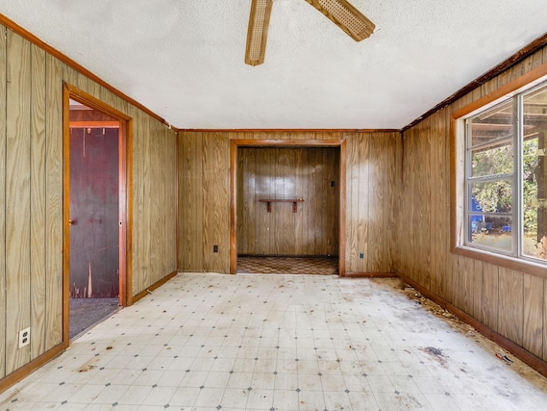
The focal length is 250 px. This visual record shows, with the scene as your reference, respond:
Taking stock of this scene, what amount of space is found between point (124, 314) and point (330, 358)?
7.45 ft

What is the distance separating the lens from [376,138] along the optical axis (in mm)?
4087

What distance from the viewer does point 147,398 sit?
1.65 metres

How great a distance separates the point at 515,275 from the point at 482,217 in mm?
696

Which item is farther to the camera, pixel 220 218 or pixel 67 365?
pixel 220 218

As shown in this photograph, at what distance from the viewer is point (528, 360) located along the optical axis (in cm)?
184

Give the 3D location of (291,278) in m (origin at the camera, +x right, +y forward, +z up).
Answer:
(0.31, 4.14, -1.19)

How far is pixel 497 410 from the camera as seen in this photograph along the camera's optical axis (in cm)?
146

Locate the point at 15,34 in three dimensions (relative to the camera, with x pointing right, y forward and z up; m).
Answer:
(-1.75, 1.83, 1.16)

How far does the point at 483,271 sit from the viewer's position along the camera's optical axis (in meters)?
2.31

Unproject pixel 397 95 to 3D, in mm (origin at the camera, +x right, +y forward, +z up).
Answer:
(1365, 2720, 1202)

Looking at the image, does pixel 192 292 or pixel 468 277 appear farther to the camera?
pixel 192 292

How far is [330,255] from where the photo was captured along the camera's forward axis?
18.7 ft

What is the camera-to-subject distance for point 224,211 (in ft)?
14.3

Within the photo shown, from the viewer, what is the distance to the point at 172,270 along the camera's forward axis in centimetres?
421

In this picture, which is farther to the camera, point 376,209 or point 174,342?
point 376,209

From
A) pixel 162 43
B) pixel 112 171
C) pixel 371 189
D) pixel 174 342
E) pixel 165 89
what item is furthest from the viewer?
pixel 371 189

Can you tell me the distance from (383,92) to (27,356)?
12.4 feet

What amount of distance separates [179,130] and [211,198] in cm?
127

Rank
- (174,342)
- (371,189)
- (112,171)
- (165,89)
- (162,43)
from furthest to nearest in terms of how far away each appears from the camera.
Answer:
(371,189)
(112,171)
(165,89)
(174,342)
(162,43)

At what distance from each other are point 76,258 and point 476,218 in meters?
4.75

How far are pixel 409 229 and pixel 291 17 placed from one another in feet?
10.6

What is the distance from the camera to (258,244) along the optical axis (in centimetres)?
584
